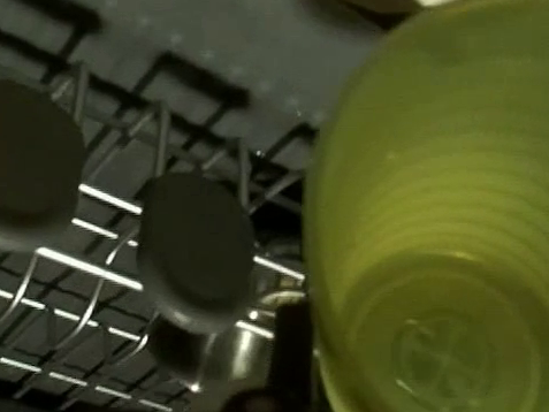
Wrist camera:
From where the picture was taken, the spot at pixel column 471, row 124 is about 176mm away.
Between the spot at pixel column 496, row 275 and the spot at pixel column 342, row 10, the one that comes first in depth is the spot at pixel column 496, row 275.
The photo places the spot at pixel column 310, row 78 at a depth of 330mm.
The photo places the spot at pixel column 541, row 231 at a depth of 188mm.
